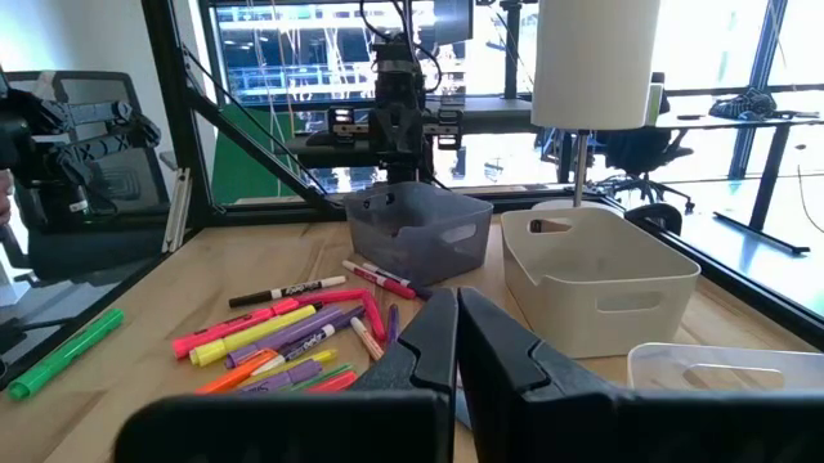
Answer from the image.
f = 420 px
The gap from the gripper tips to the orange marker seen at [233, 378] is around 30.9 cm.
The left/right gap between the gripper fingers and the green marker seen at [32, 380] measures 33.5 cm to the left.
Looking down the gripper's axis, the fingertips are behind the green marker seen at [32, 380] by 18.5 cm.
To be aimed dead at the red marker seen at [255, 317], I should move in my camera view down.
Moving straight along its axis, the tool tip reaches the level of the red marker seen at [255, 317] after 27.2 cm.
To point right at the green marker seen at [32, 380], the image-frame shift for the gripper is down.
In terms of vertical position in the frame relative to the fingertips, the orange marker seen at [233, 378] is further down.
